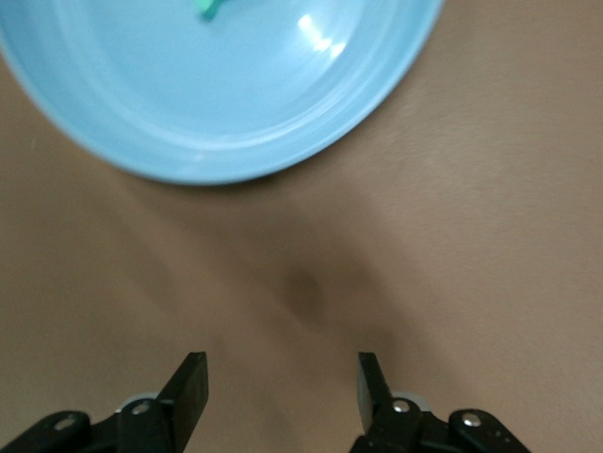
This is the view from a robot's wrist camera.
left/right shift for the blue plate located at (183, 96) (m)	0.046 to the left
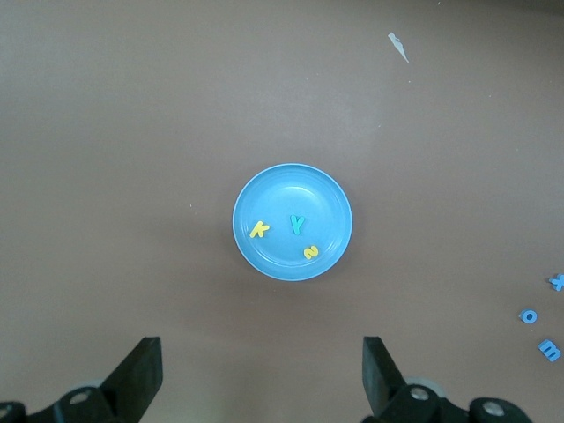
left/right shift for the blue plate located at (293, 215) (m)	0.024 to the right
